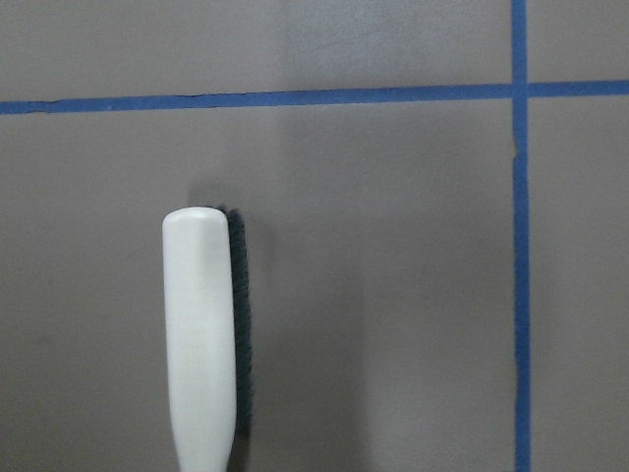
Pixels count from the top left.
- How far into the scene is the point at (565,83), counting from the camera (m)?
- 0.304 m
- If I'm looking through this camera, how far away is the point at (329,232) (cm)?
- 31.5 cm
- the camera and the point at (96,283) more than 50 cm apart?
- no
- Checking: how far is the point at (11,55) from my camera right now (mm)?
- 339 mm
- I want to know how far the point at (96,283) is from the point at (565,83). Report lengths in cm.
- 35.5 cm
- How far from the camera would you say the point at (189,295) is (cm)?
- 26.5 cm
